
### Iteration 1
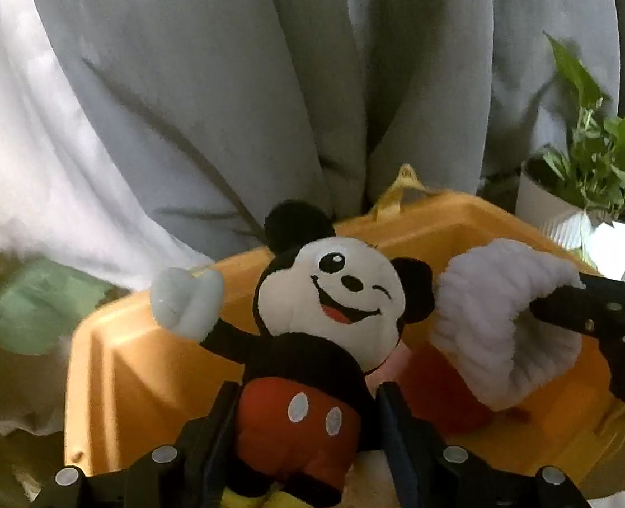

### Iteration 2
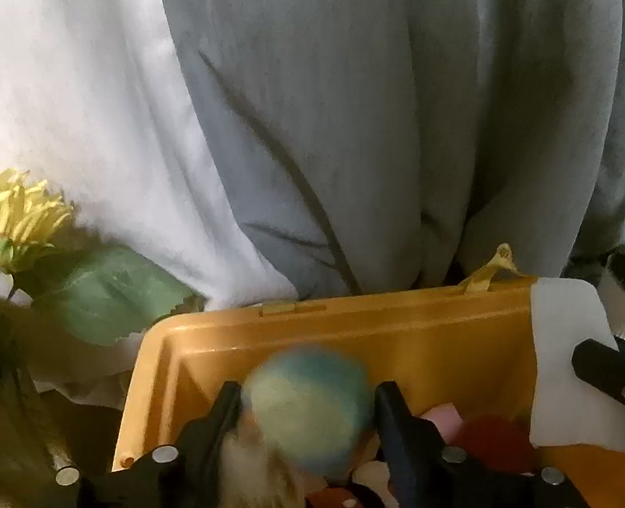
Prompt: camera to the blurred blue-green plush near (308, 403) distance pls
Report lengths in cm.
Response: 8.9 cm.

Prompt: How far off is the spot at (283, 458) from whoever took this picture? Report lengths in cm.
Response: 8.2 cm.

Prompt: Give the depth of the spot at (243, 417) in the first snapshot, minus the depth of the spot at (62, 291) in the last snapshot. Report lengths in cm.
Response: -7.1 cm.

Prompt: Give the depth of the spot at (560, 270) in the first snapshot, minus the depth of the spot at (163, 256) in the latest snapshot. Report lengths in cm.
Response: -9.9 cm.

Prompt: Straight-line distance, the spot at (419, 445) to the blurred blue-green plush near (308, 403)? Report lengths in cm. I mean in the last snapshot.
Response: 3.3 cm.

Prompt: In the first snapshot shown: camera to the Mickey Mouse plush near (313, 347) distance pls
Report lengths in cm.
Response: 10.6 cm.

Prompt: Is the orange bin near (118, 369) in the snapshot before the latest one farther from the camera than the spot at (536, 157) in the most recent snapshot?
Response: No.

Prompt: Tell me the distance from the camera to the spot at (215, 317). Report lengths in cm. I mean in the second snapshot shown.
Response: 19.1 cm.

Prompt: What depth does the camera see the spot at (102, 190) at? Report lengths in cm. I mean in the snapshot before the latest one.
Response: 21.8 cm.

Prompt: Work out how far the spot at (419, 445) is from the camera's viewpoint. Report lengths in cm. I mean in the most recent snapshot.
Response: 7.7 cm.

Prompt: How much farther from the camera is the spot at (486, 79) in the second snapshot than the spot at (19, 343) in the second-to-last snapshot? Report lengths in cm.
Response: 11.7 cm.

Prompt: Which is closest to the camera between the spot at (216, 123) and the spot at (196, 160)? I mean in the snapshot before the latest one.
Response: The spot at (216, 123).

